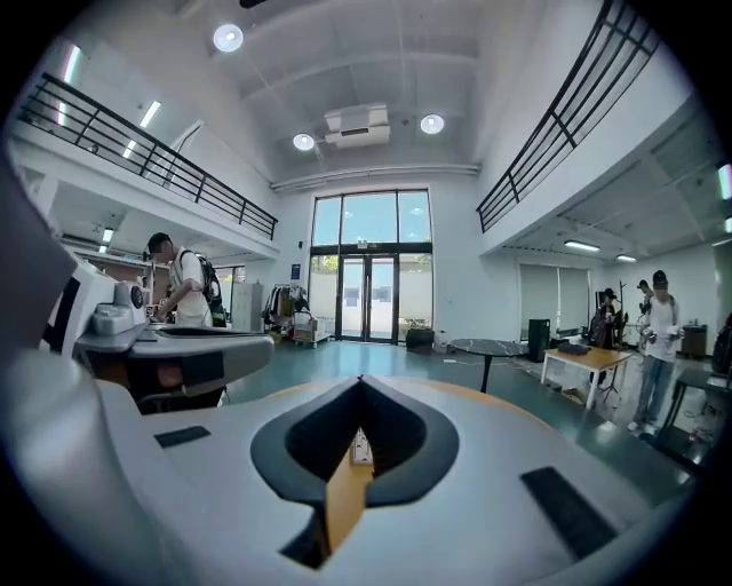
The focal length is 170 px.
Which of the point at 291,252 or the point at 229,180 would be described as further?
the point at 291,252

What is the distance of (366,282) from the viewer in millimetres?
4394

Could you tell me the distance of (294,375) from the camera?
7.610 ft

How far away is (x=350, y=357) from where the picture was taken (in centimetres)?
319.8

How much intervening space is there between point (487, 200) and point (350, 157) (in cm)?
371.8

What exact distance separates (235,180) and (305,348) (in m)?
4.382

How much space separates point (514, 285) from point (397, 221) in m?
3.372

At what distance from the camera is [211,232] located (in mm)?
2598

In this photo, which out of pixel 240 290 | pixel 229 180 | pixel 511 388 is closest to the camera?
pixel 511 388

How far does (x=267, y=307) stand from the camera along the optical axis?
14.085ft

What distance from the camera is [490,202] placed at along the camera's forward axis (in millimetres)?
3036

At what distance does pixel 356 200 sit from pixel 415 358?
14.179 ft

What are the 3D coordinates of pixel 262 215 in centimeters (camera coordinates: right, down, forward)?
(-280.7, -219.0, 426.0)

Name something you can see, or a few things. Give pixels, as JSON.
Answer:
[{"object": "holder", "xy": [358, 445]}]

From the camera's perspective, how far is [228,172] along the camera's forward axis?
9.673ft

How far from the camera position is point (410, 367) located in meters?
2.763

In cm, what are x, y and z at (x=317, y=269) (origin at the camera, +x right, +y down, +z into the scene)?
(-122.4, -64.9, 464.6)

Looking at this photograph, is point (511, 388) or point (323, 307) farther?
point (323, 307)
